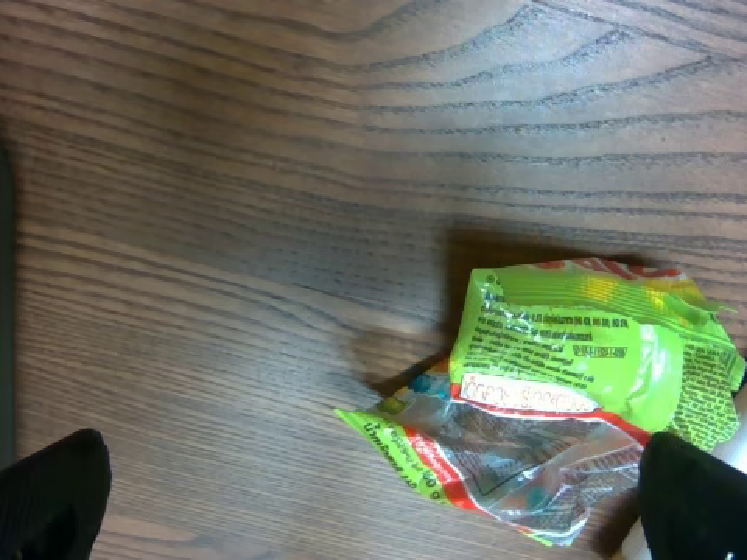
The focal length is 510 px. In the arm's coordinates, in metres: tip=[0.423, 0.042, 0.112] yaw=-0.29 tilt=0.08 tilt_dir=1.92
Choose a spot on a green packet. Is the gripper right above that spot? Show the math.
Green packet: pixel (592, 343)
Spot straight below the gripper: (381, 251)
Offset right in the image ~ 0.069 m
Offset up in the image ~ -0.012 m
Image right, in the arm's axes = (cos(yaw), sin(yaw)) = (cos(-0.29), sin(-0.29)) = (0.958, -0.286)
Image up, in the arm's axes = (-sin(yaw), cos(yaw)) = (0.286, 0.958)
Move = offset right * image right + offset up * image up = 0.069 * (0.958, -0.286) + (-0.012) * (0.286, 0.958) = (0.063, -0.031) m
New position = tip + move = (0.423, 0.042) + (0.063, -0.031) = (0.486, 0.011) m
Length of the move = sqrt(0.063**2 + (-0.031)**2) = 0.070 m
Lined up (within 0.02 m)? 0.070 >= 0.02, so no
